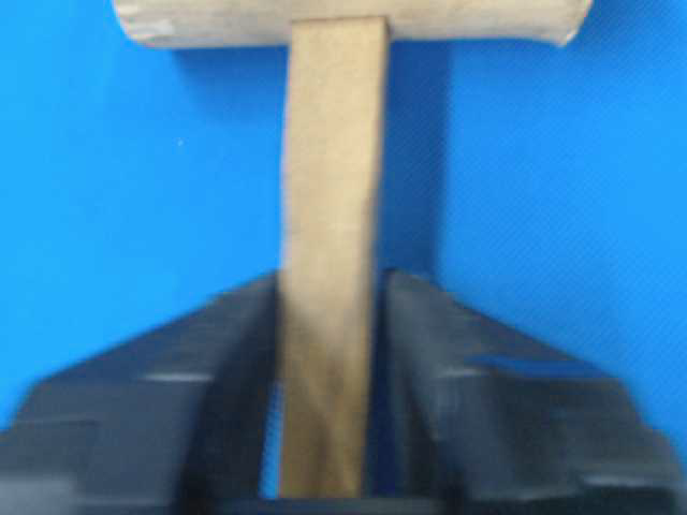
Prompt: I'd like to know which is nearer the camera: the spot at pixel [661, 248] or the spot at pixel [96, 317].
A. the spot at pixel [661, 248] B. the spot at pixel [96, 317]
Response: A.

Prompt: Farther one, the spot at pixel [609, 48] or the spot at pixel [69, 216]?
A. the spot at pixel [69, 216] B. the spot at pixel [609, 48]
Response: A.

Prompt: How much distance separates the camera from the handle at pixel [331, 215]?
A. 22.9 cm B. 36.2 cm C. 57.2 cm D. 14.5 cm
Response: D.

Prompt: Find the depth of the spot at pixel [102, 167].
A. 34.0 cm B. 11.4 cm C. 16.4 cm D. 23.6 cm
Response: C.

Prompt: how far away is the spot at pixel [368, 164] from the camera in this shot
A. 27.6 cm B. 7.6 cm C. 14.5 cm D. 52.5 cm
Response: C.

